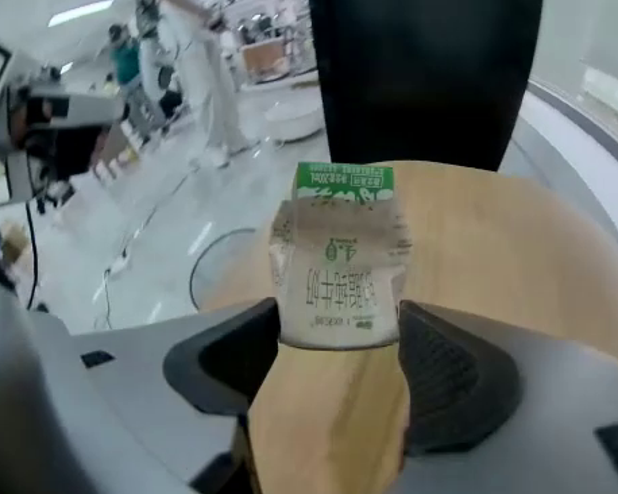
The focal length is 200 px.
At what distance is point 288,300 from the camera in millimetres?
96

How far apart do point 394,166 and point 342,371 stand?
262 mm

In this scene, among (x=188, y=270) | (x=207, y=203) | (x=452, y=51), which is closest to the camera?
(x=452, y=51)

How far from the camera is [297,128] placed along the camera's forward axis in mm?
1212

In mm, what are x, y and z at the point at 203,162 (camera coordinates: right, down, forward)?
(-869, -639, 1487)

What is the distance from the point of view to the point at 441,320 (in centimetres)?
6.6

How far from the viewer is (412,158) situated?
36.9 centimetres

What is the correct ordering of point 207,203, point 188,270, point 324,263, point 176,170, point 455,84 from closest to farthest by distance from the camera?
point 324,263
point 455,84
point 188,270
point 207,203
point 176,170

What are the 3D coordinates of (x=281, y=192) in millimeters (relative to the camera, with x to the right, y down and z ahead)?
(-146, -276, 1027)

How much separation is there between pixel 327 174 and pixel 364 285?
58mm

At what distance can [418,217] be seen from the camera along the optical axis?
0.205 meters

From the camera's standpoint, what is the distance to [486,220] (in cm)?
17.7

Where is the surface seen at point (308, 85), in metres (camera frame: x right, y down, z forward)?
(-0.076, -2.226, 2.319)

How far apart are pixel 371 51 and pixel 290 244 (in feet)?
1.165

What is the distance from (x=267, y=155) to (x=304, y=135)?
0.287 metres

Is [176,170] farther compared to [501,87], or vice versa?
[176,170]

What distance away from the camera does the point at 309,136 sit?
1338 millimetres

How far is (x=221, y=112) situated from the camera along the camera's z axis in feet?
3.919

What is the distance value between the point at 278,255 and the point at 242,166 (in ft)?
4.501

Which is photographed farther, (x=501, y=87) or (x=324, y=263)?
(x=501, y=87)

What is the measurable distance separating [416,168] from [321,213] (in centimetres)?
23.1

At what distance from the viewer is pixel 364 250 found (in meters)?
0.100

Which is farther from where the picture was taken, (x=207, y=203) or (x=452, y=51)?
(x=207, y=203)
